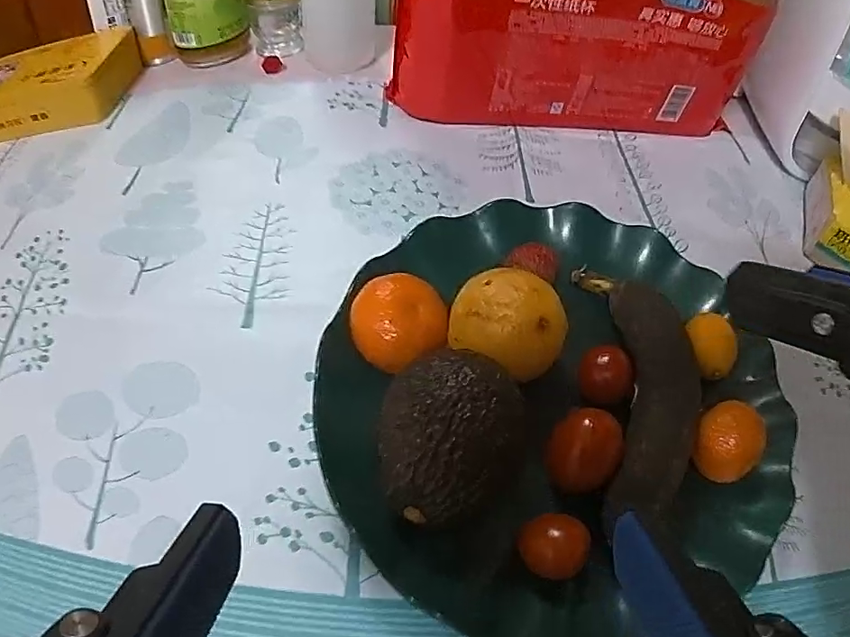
**Question:** Counting pixel columns from the left edge, does the red tomato at x=606, y=371 come after the middle column?
**Answer:** Yes.

**Question:** Would a block dropped immediately to the image-right of the avocado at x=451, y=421 crowd the space between the avocado and the red tomato at x=606, y=371?
**Answer:** Yes.

